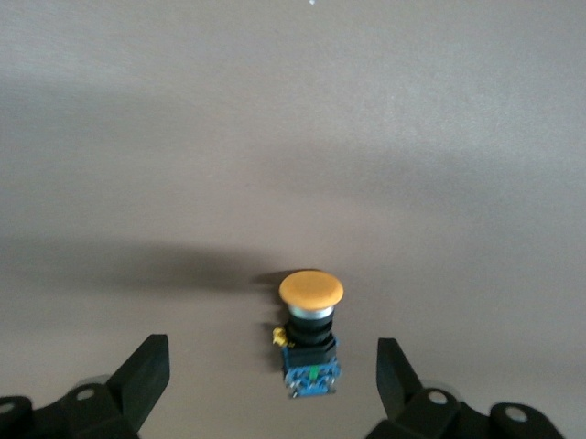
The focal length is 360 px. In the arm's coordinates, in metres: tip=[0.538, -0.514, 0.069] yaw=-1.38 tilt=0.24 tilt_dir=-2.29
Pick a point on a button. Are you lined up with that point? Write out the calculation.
Button: at (310, 334)
Where the gripper would land: (263, 287)
Error right in the picture ≈ 0.026 m
Error up in the picture ≈ -0.021 m
Picture right, in the arm's axes = (cos(yaw), sin(yaw)) = (cos(-1.38), sin(-1.38)) = (0.190, -0.982)
Picture up, in the arm's axes = (-sin(yaw), cos(yaw)) = (0.982, 0.190)
Move = error right × picture right + error up × picture up = 0.026 × (0.190, -0.982) + (-0.021) × (0.982, 0.190) = (-0.016, -0.030) m
Goal = tip + move = (0.538, -0.514) + (-0.016, -0.030) = (0.522, -0.544) m
Distance to move = √((-0.016)² + (-0.030)²) = 0.034 m
Lined up (within 0.02 m)? 0.034 ≥ 0.02, so no
